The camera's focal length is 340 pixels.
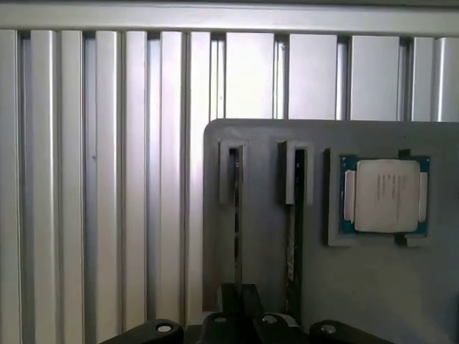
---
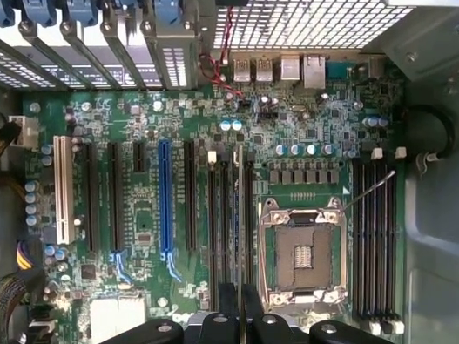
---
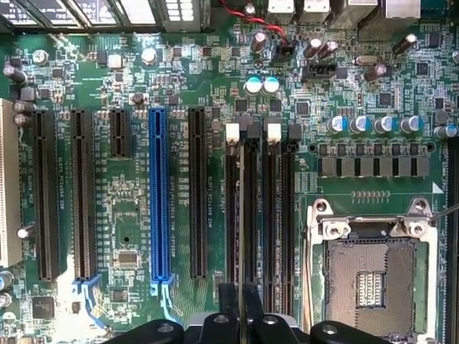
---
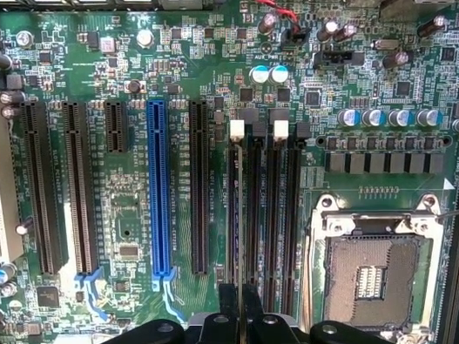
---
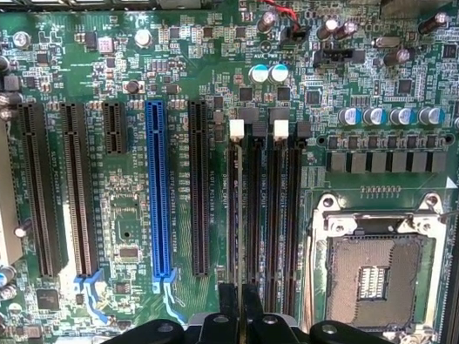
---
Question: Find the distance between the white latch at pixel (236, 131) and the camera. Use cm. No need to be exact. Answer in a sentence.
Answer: Along the camera's viewing axis, the white latch at pixel (236, 131) is 16cm out.

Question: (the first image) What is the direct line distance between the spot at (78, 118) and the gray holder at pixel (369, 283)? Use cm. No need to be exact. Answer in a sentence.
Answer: As the crow flies, the spot at (78, 118) to the gray holder at pixel (369, 283) is 21cm.

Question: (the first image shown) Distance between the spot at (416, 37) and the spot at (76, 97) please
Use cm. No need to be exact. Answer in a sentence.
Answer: From the spot at (416, 37) to the spot at (76, 97) it is 22cm.

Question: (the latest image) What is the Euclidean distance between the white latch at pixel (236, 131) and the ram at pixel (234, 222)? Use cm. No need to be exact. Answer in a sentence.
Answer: From the white latch at pixel (236, 131) to the ram at pixel (234, 222) it is 5cm.

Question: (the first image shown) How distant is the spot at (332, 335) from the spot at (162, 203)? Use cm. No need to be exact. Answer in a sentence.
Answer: The real-world distance between the spot at (162, 203) and the spot at (332, 335) is approximately 14cm.

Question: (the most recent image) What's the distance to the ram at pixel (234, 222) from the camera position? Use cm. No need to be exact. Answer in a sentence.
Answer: The distance from the camera to the ram at pixel (234, 222) is 18cm.

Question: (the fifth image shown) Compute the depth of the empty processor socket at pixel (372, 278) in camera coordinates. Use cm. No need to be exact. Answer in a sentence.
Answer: The empty processor socket at pixel (372, 278) lies at roughly 19cm from the camera.

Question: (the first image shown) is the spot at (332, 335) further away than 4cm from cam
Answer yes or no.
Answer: yes

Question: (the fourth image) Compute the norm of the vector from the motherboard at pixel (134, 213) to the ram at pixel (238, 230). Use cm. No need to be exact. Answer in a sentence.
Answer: In the real scene, the motherboard at pixel (134, 213) and the ram at pixel (238, 230) are separated by 6cm, point to point.

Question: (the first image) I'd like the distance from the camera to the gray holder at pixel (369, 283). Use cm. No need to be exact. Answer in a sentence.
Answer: The gray holder at pixel (369, 283) has a depth from the camera of 21cm.

